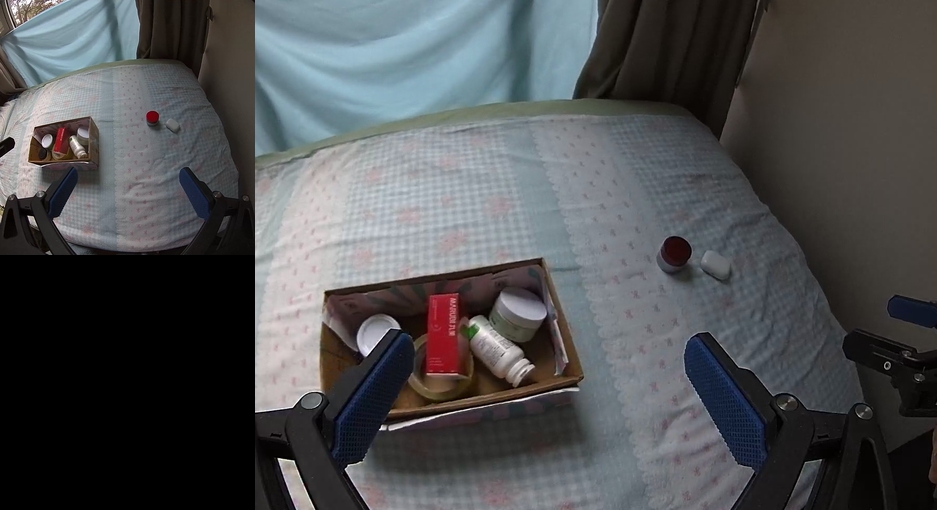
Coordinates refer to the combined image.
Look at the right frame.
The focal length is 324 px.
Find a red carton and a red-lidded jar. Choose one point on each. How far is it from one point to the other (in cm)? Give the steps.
Red carton: pixel (445, 336), depth ≈ 36.5 cm
Red-lidded jar: pixel (674, 253), depth ≈ 51.4 cm
Difference in the image plane ≈ 34.8 cm
Depth difference = 51.4 - 36.5 = 14.9 cm
Distance = sqrt(difference in the image plane^2 + depth difference^2) = sqrt(34.8^2 + 14.9^2) = 37.9 cm
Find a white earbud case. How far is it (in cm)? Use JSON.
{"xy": [716, 264], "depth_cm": 52.8}
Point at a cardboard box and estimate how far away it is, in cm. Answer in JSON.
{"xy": [567, 367], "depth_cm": 36.6}
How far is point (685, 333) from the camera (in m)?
0.471
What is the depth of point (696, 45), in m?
0.758
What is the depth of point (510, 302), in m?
0.414
